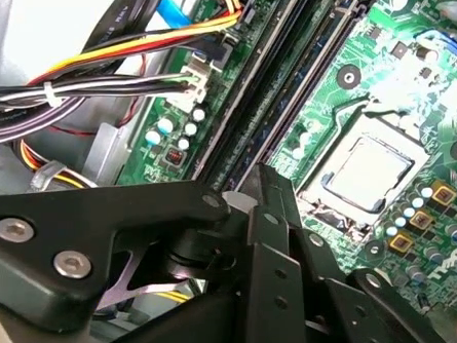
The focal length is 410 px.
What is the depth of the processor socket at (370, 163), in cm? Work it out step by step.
Real size ≈ 5.5 cm
Endpoints: (338, 212), (394, 127)
Size in pixels = √((394 - 338)² + (212 - 127)²) = 102 px
Distance from the camera = focal length · real size / size in pixels = 410 · 5.5 / 102 = 22.1 cm
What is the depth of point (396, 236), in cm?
23.8
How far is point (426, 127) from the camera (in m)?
0.213
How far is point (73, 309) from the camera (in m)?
0.069
